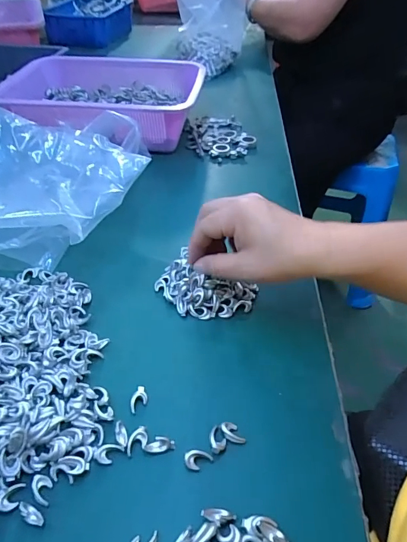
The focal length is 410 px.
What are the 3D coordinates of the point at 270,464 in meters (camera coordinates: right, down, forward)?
(0.047, 0.135, 0.281)

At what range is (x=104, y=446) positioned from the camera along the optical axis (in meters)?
0.283

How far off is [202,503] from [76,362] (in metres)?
0.147

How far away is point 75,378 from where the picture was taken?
323 mm

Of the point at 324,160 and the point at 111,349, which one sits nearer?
the point at 111,349

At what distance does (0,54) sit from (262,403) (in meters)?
0.837

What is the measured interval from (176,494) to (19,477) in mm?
105

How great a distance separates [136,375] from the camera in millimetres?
330

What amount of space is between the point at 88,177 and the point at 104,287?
149mm

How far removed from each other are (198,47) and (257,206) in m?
0.734

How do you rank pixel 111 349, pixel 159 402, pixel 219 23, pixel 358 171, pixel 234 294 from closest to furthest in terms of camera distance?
1. pixel 159 402
2. pixel 111 349
3. pixel 234 294
4. pixel 219 23
5. pixel 358 171

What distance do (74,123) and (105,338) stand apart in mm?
362

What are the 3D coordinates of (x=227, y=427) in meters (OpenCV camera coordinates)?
(0.018, 0.115, 0.297)

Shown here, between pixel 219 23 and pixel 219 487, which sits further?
pixel 219 23

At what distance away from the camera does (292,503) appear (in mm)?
261

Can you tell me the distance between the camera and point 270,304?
1.290 ft

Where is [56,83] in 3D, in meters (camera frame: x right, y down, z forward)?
(-0.257, -0.327, 0.710)

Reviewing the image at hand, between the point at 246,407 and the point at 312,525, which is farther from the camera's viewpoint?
the point at 246,407

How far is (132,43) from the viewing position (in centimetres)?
110.6

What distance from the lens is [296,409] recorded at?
313 mm

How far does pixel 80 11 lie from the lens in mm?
1096

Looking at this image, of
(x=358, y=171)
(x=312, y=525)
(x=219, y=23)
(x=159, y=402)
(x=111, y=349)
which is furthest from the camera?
(x=358, y=171)

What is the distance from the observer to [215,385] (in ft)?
1.084
